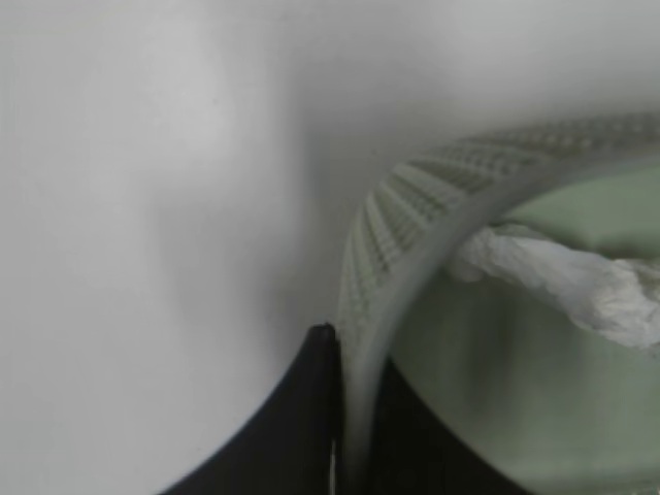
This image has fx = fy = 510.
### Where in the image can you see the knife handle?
I can't answer that: there isn't a knife handle in the photo.

